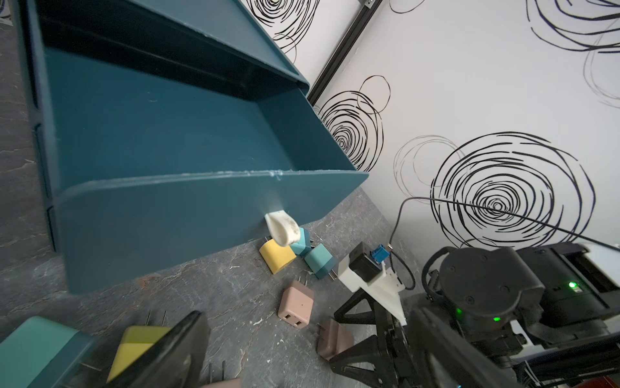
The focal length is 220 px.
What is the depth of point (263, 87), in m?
0.26
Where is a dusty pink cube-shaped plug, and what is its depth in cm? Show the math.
Pixel: (298, 298)
Endpoints: (281, 299), (311, 308)
Size in the image = sqrt((311 - 281)^2 + (308 - 299)^2) = 31 px
Real size ≈ 4.4 cm
Depth = focal length * real size / size in the image = 220 * 4.4 / 31 = 31.2 cm
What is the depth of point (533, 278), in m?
0.17
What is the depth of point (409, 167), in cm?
69.9
